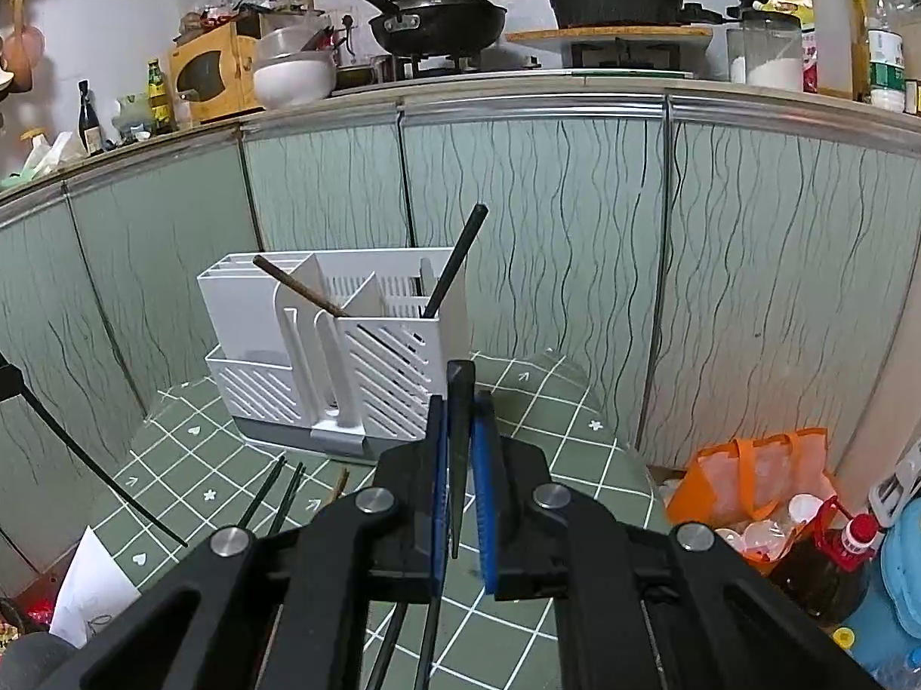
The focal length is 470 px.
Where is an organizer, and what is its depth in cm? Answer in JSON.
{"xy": [301, 376], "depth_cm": 37.9}
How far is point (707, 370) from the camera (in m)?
0.678
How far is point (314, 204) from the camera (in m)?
0.937
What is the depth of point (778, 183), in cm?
51.5
